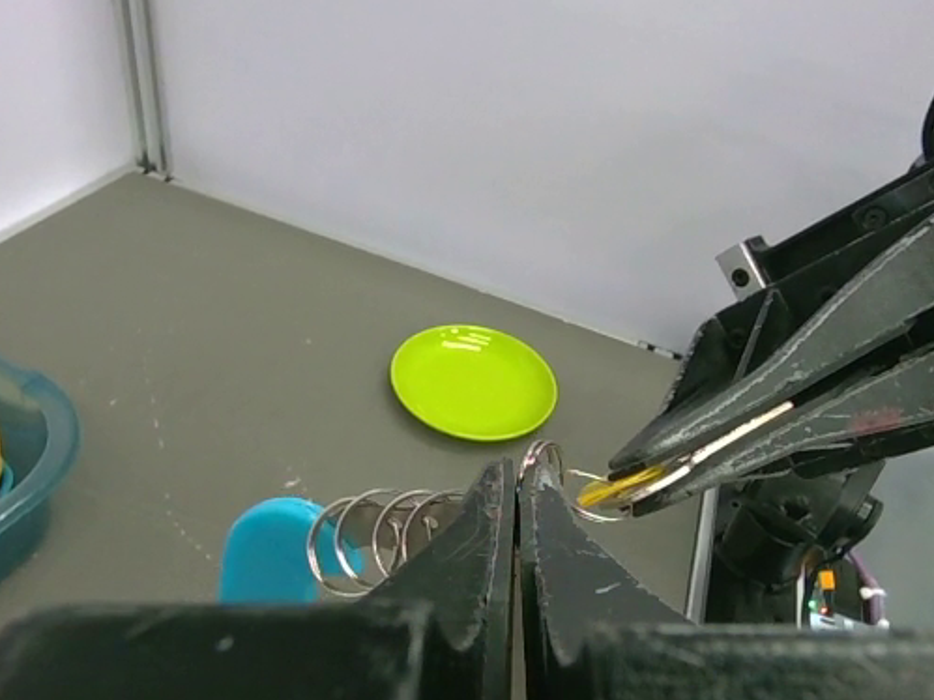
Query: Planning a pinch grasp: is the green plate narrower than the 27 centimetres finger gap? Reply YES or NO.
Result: YES
